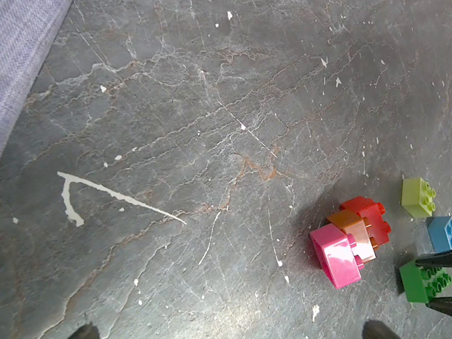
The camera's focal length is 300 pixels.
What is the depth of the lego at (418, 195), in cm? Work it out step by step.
Actual size: about 4.2 cm
Opposite edges: (417, 217), (419, 178)
Size in pixels = sqrt((419 - 417)^2 + (217 - 178)^2) = 39 px
Depth = focal length * actual size / size in pixels = 300 * 4.2 / 39 = 32.3 cm
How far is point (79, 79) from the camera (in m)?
0.148
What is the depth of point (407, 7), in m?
0.436
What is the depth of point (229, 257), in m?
0.187
